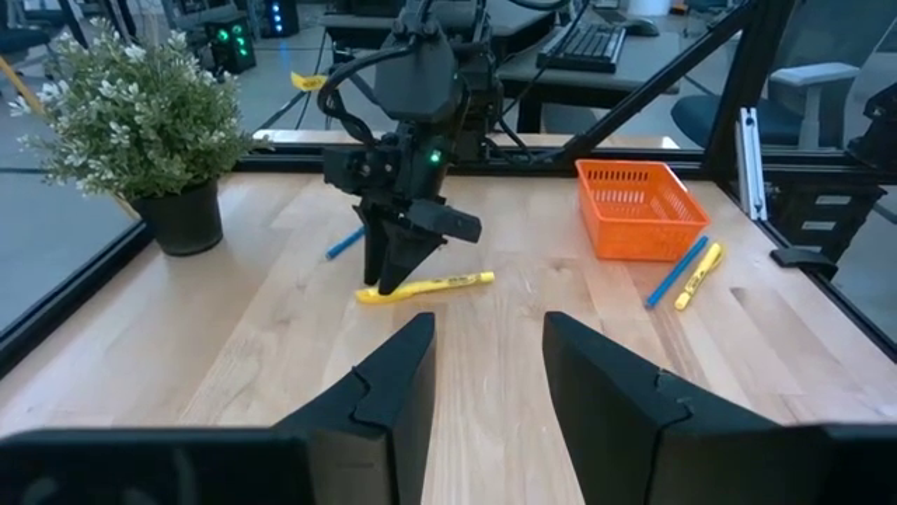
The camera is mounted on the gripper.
Taken left-right from the claw, the blue pen seen at (344,244) is located 13.3 centimetres to the left.
The approach-axis offset between the TCP and the blue pen seen at (344,244) is 38.7 centimetres.
